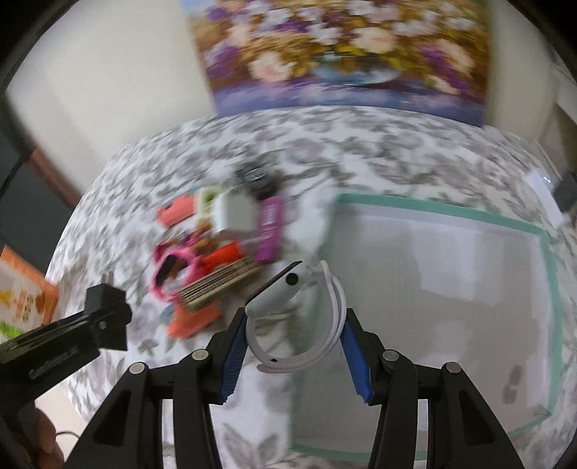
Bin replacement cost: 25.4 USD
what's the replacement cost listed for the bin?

The bin's replacement cost is listed as 25.4 USD.

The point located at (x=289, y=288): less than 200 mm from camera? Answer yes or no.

yes

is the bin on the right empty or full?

looks empty

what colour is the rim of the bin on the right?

The rim is a pale teal green.

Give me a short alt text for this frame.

A gripper holds a clear roll of tape over a floral-covered table with a pile of small items and a bin.

